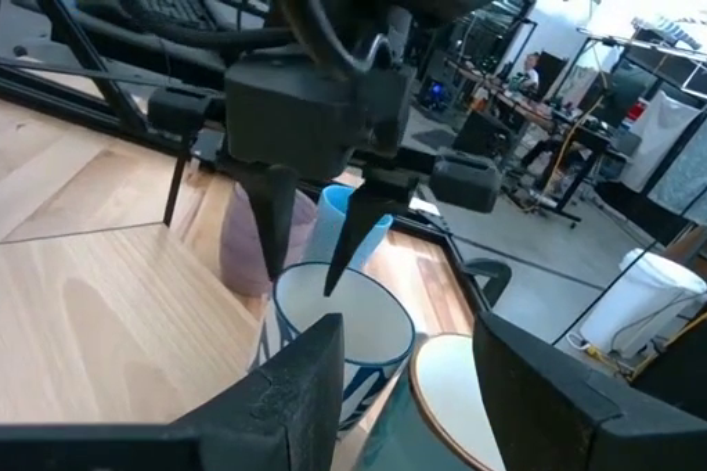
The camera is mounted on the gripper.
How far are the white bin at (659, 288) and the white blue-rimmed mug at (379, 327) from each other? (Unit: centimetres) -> 261.5 cm
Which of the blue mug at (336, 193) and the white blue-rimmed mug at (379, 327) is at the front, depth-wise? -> the white blue-rimmed mug
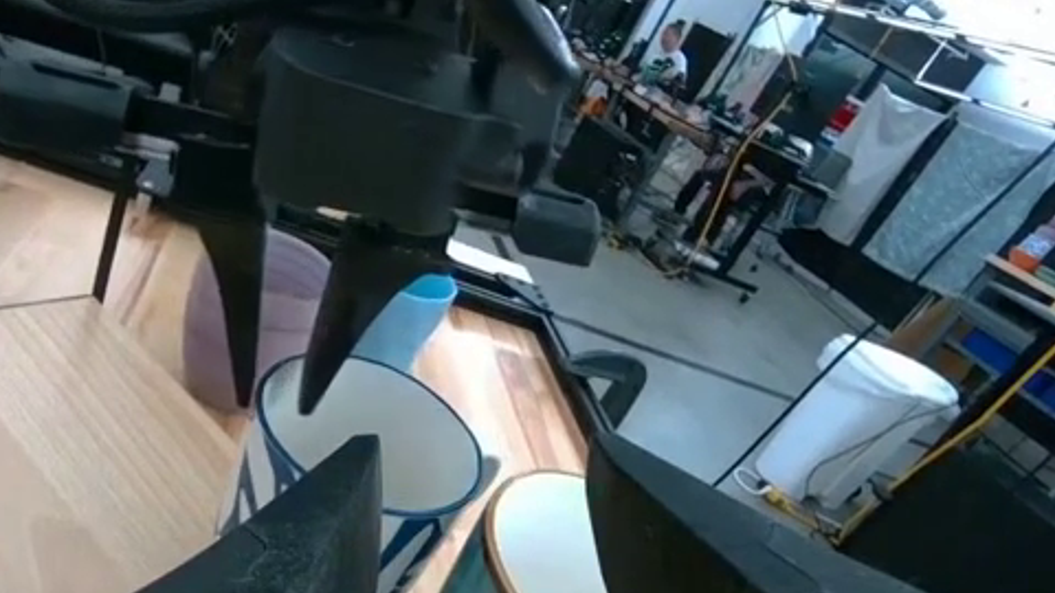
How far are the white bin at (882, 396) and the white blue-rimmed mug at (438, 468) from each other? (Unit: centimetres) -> 261.6 cm
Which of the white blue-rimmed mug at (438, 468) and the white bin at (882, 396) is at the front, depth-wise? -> the white blue-rimmed mug
